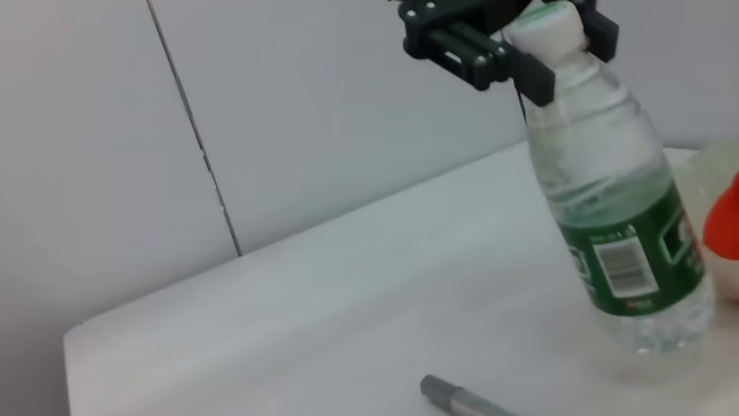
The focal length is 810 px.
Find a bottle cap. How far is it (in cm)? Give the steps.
Pixel: (550, 31)
Endpoints: (519, 49), (580, 18)
Span in pixels = √((580 − 519)² + (49 − 18)²) = 68 px
Actual span ≈ 3.1 cm
Depth = focal length × actual span / span in pixels = 810 × 3.1 / 68 = 36.9 cm
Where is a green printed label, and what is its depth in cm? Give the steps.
Pixel: (639, 265)
Endpoints: (582, 277), (695, 238)
Span in pixels = √((695 − 582)² + (277 − 238)²) = 120 px
Actual span ≈ 5.7 cm
Depth = focal length × actual span / span in pixels = 810 × 5.7 / 120 = 38.5 cm
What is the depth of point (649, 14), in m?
0.823
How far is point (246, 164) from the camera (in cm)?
92.4
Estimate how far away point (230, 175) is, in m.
0.917
